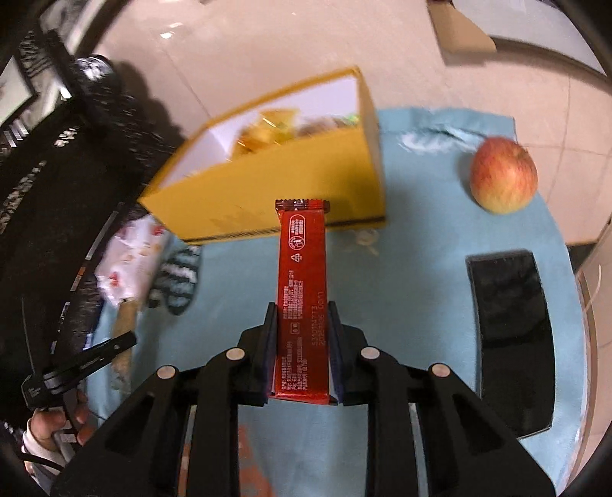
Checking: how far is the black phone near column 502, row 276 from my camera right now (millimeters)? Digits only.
150
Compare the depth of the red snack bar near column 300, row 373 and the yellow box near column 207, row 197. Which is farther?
yellow box
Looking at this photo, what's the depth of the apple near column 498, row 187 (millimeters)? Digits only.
161
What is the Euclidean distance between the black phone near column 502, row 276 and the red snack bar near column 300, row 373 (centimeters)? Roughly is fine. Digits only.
19
